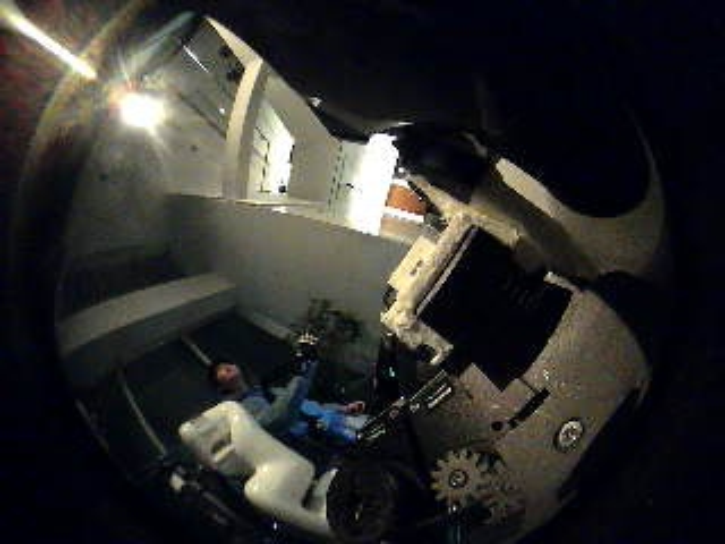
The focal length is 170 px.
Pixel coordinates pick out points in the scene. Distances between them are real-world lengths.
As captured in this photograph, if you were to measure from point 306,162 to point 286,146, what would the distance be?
104.8 cm

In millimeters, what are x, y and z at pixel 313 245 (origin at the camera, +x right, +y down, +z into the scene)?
(-544, -266, 1988)

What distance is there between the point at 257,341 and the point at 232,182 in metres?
2.50

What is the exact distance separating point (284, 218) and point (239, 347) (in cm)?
197.1

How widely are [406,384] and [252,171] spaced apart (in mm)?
4712

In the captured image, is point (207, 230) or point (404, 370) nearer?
point (404, 370)

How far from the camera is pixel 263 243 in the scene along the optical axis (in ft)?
7.10

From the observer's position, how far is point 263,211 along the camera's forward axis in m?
2.02

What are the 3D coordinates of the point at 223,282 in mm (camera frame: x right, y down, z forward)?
(-2434, 248, 2547)

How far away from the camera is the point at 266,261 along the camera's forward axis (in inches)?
88.65

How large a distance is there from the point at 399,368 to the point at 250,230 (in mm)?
2469

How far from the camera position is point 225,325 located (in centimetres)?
232.1

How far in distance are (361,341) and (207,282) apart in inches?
109.09

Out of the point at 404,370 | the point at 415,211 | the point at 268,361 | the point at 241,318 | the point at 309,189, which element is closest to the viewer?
the point at 404,370

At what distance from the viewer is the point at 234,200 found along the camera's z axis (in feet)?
6.90

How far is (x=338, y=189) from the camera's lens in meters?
3.71

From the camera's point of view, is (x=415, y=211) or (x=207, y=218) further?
(x=415, y=211)

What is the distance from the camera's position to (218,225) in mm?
2307

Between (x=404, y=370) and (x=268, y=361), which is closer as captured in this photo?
(x=404, y=370)

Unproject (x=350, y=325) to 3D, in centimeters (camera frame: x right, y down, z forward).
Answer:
(-12.4, 73.5, 214.7)

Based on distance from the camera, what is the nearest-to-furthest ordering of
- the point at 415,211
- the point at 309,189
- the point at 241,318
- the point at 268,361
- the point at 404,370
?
the point at 404,370 → the point at 268,361 → the point at 241,318 → the point at 309,189 → the point at 415,211

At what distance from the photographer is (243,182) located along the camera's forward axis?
2210mm

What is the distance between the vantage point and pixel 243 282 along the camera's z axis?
99.11 inches
